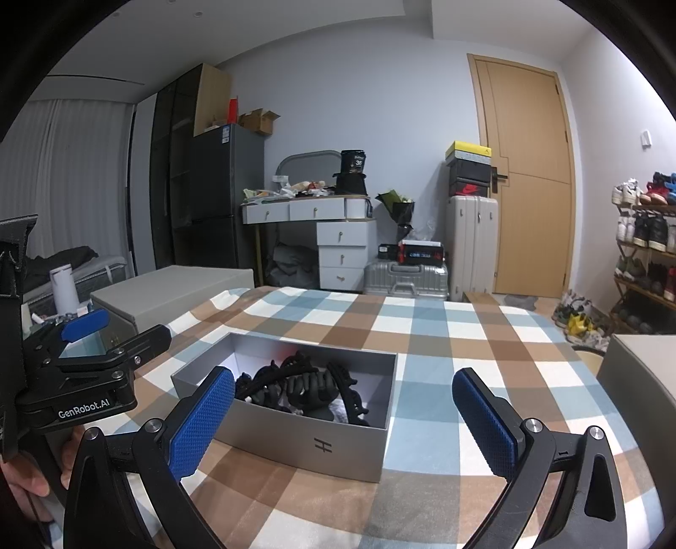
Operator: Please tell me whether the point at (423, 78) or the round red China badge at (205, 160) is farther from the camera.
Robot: not in this picture
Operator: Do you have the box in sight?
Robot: yes
